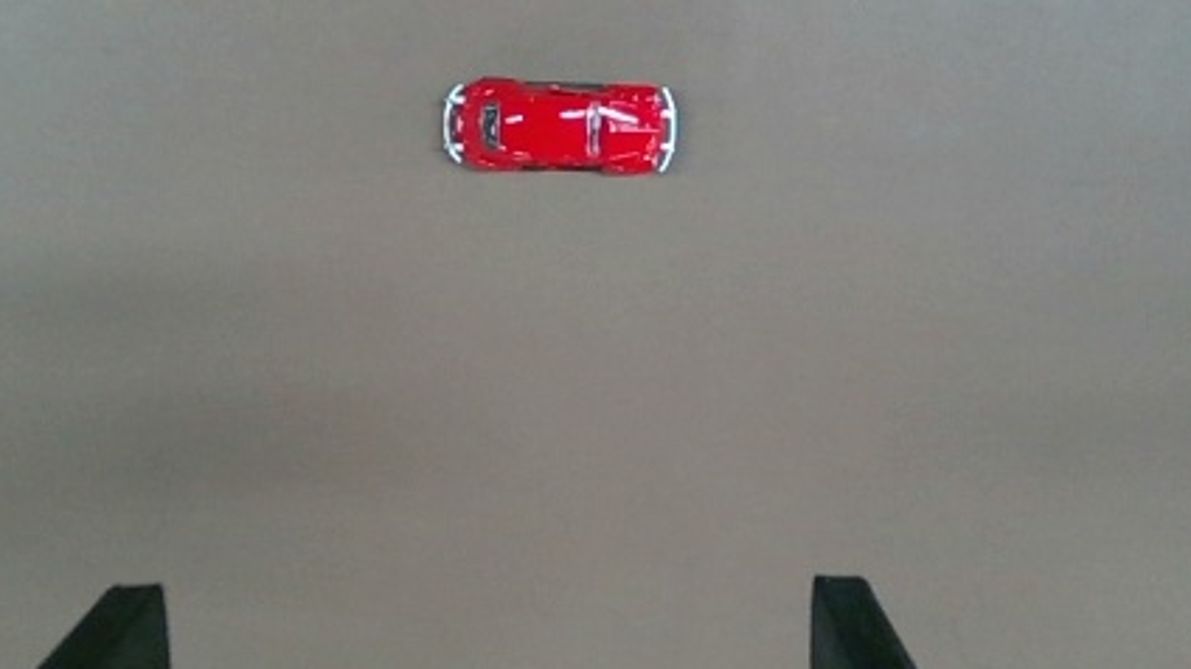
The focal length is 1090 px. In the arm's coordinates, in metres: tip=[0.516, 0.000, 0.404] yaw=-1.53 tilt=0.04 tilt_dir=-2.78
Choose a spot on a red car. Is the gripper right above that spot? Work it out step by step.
Red car: pixel (504, 122)
Where the gripper would land: (537, 213)
Gap right in the picture: about -0.015 m
Gap up in the picture: about 0.049 m
Picture right, in the arm's axes = (cos(yaw), sin(yaw)) = (cos(-1.53), sin(-1.53)) = (0.041, -0.999)
Picture up, in the arm's axes = (-sin(yaw), cos(yaw)) = (0.999, 0.041)
Move = gap right * picture right + gap up * picture up = -0.015 * (0.041, -0.999) + 0.049 * (0.999, 0.041) = (0.048, 0.017) m
Target = tip + move = (0.516, 0.000) + (0.048, 0.017) = (0.564, 0.017) m
Length of the move = sqrt(0.048^2 + 0.017^2) = 0.051 m
Lined up (within 0.02 m)? 0.051 >= 0.02, so no
